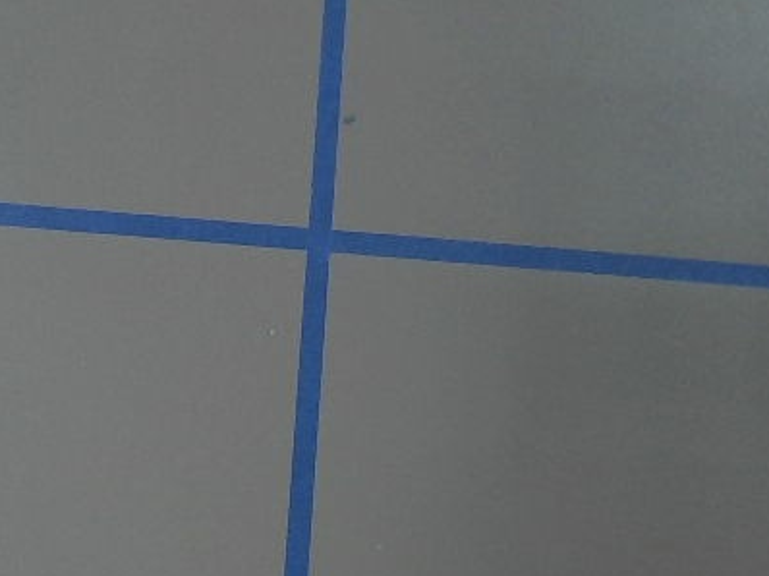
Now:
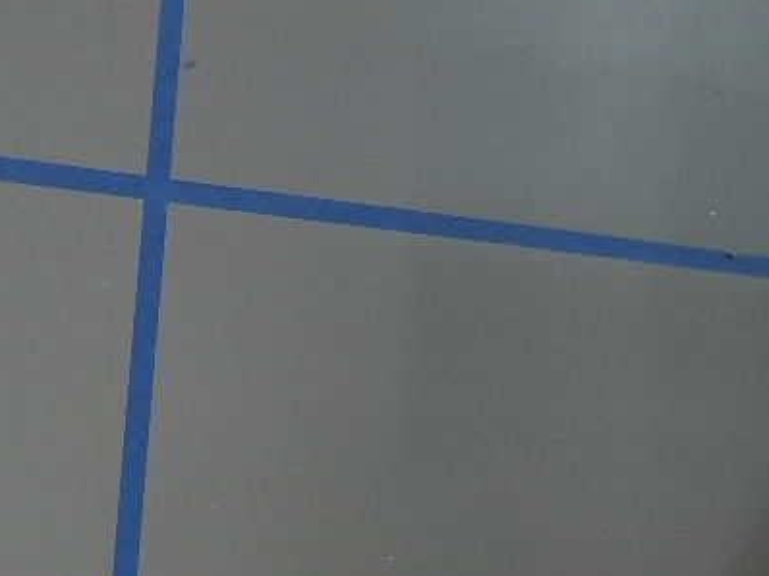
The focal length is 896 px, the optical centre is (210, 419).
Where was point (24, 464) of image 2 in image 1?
[197, 507]
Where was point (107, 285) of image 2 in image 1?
[273, 334]
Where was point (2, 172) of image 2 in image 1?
[174, 232]
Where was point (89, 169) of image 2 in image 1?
[255, 224]
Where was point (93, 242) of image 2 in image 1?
[259, 294]
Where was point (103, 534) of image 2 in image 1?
[273, 575]
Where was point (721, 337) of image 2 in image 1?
out of view
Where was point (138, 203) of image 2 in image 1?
[301, 255]
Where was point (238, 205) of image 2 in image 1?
[399, 253]
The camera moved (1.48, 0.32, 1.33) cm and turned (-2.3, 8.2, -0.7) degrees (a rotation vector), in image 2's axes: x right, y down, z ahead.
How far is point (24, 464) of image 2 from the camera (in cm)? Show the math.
Same point in image 1: (197, 507)
Lens distortion: small
With the camera's turn undone = (197, 507) rotated by (2.3, -8.2, 0.7) degrees = (67, 471)
Shift in x = 67 - 24 = 43 px
Pixels from centre = 67 - 210 = -143 px
Depth = (focal length * move right - pixels from centre * move ahead) / shift = (896 * 1.48 - (-143) * 1.33) / 43 = (1326.08 - (-190.19)) / 43 = 1516.27 / 43 = 35.3 cm
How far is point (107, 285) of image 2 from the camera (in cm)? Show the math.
Same point in image 1: (273, 334)
Lens distortion: small
With the camera's turn undone = (273, 334) rotated by (2.3, -8.2, 0.7) degrees = (146, 297)
Shift in x = 146 - 107 = 39 px
Pixels from centre = 146 - 210 = -64 px
Depth = (focal length * move right - pixels from centre * move ahead) / shift = (896 * 1.48 - (-64) * 1.33) / 39 = (1326.08 - (-85.12)) / 39 = 1411.2 / 39 = 36.2 cm
